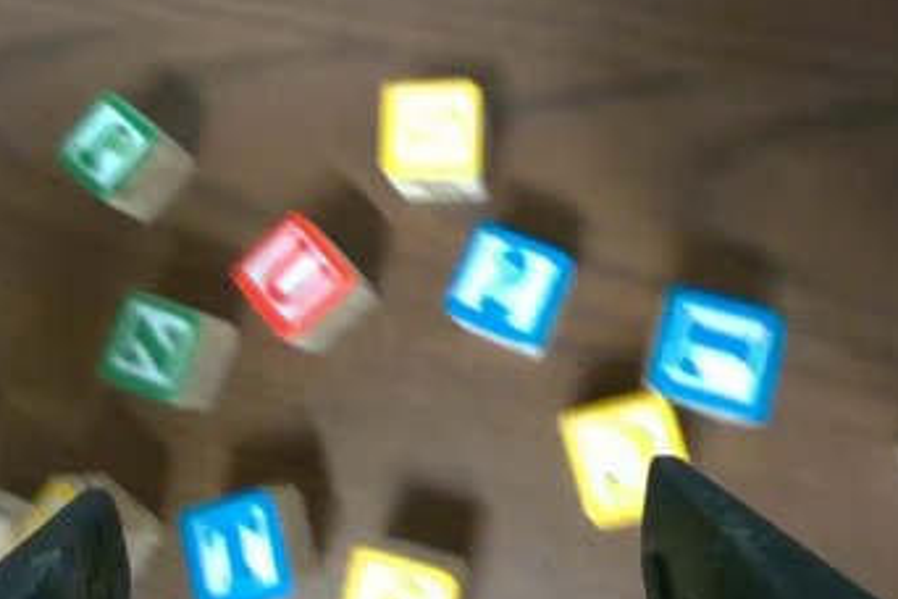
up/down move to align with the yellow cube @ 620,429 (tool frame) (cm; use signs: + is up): -7.4
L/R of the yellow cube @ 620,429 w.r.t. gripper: right
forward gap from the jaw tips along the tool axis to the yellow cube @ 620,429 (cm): 12.0
